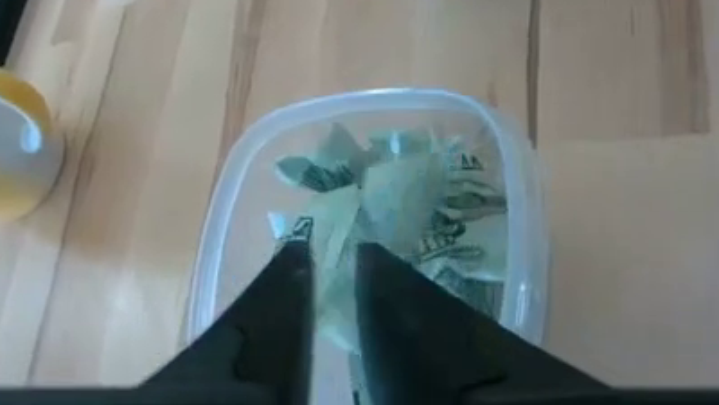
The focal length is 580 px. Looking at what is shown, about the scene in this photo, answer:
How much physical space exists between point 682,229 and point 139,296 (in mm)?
187

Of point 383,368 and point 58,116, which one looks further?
point 58,116

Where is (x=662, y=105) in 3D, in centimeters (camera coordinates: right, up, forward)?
(7.9, 2.6, 16.4)

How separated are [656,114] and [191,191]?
17.1 centimetres

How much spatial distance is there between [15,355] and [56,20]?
226 millimetres

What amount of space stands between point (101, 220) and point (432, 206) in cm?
19.9

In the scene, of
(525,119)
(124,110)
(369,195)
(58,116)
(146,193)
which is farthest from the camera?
(58,116)

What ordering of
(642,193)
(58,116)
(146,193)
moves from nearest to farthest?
(642,193) → (146,193) → (58,116)

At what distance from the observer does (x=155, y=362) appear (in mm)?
216

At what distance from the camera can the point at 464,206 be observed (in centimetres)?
12.9

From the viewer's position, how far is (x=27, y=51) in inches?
14.52

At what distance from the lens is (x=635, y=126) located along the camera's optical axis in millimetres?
166

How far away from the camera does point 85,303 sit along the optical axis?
24.5cm

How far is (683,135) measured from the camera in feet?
0.525

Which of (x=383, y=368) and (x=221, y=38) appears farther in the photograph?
(x=221, y=38)

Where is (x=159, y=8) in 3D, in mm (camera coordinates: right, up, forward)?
(-112, 108, 307)

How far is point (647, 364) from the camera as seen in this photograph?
14.9 centimetres

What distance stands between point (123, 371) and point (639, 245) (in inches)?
7.23

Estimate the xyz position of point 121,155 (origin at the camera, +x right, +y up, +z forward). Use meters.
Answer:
(-0.120, 0.023, 0.281)

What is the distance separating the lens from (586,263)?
6.34 inches

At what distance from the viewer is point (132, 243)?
24.9 cm

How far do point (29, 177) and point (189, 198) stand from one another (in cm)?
10.7

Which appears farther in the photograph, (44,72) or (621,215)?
(44,72)
